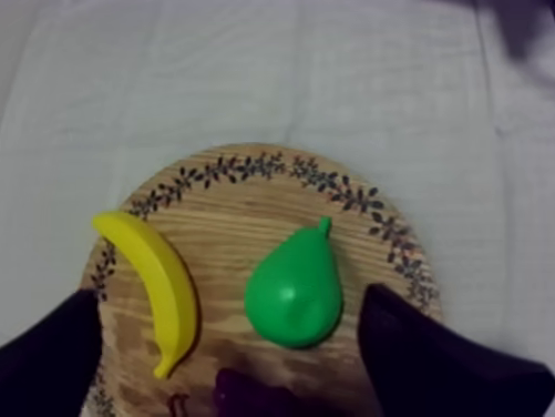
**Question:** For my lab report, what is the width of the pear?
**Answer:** roughly 0.065m

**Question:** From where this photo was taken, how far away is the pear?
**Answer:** roughly 0.277m

